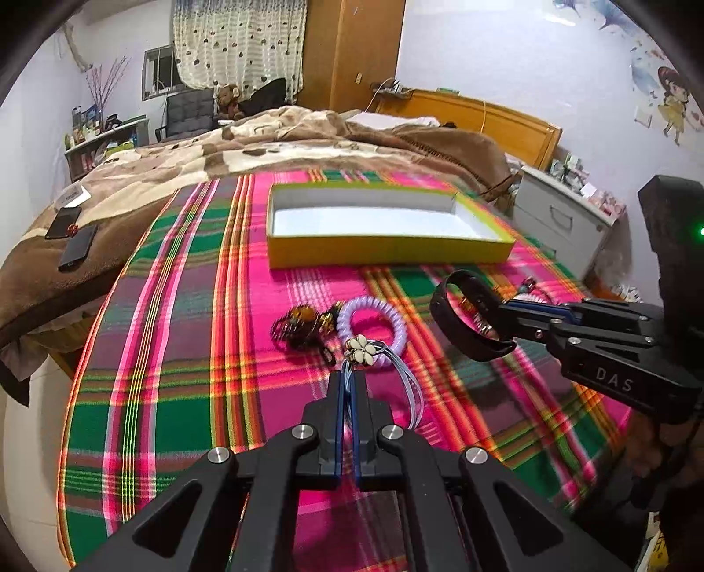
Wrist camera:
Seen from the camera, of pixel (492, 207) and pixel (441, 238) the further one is pixel (492, 207).
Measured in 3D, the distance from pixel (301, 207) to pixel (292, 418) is 11 inches.
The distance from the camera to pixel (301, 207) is 13 inches.
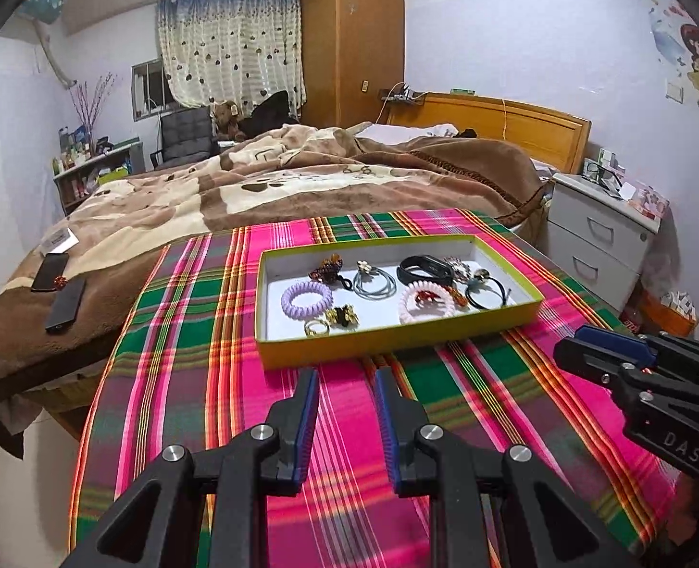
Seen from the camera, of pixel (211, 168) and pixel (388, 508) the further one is pixel (211, 168).
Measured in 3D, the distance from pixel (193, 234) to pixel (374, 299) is 19 inches.
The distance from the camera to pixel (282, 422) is 3 inches.
